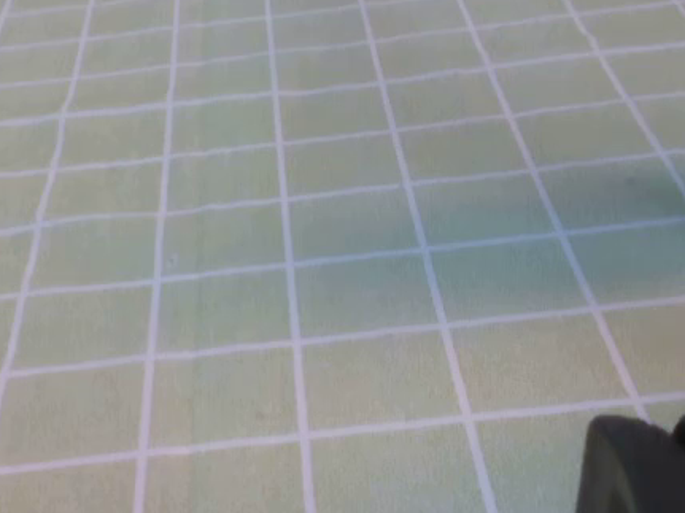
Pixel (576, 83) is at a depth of 40.5 centimeters.
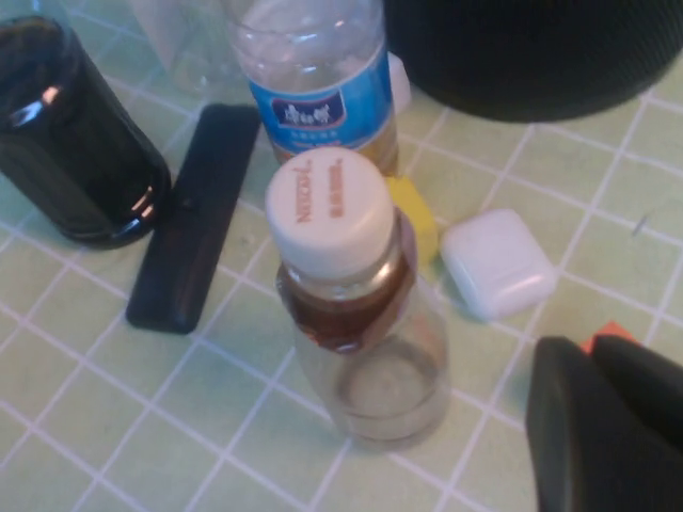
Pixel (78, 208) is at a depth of 39.4 centimeters.
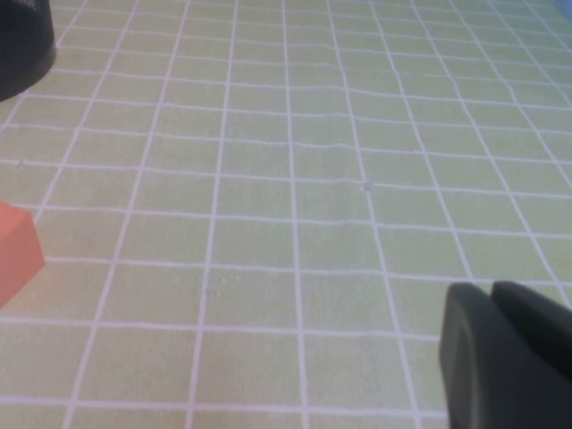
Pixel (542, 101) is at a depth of 45.3 centimeters.
